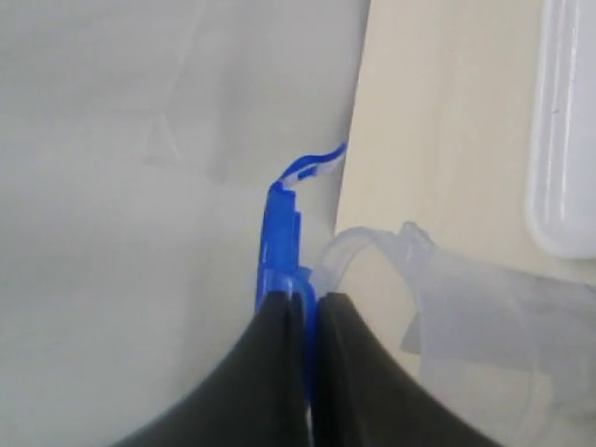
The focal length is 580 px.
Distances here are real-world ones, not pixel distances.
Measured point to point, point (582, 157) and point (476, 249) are 8.9 centimetres apart.
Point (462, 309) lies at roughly 15.9 centimetres from the camera.
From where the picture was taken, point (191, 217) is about 49.8 centimetres away.
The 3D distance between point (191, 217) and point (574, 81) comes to 31.3 centimetres.
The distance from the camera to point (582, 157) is 30.7 centimetres.
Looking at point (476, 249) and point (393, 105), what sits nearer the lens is point (476, 249).
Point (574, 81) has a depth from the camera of 32.0 centimetres.
